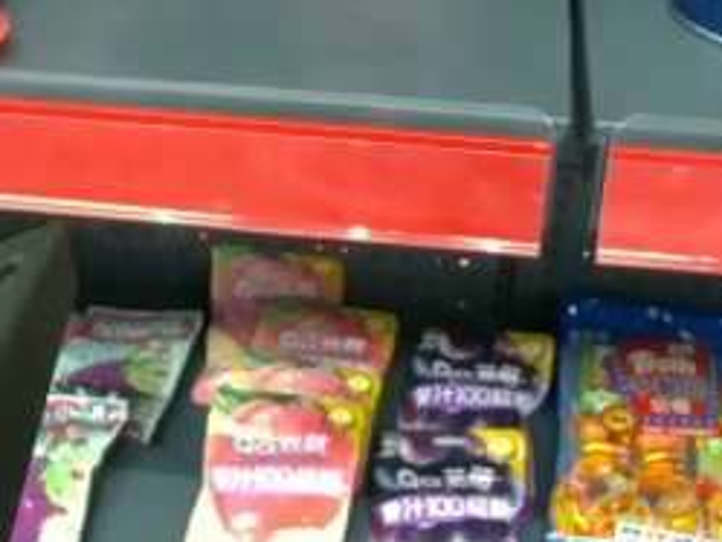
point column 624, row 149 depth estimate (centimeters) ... 32.5
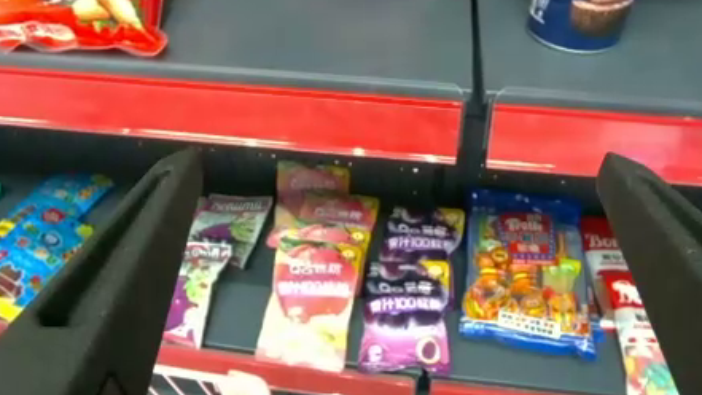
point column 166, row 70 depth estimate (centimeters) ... 35.7
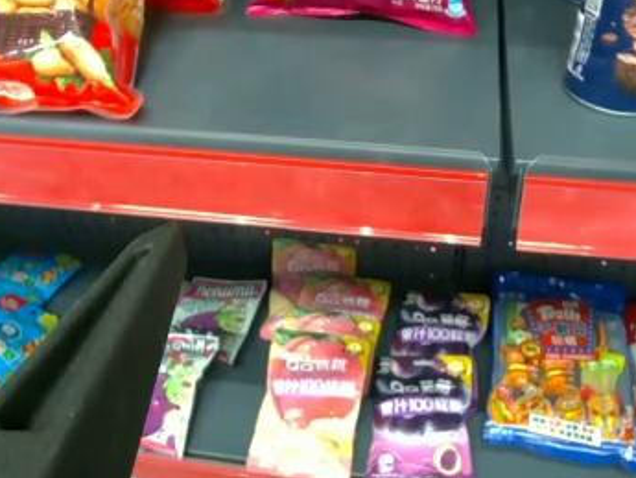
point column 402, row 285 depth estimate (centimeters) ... 77.4
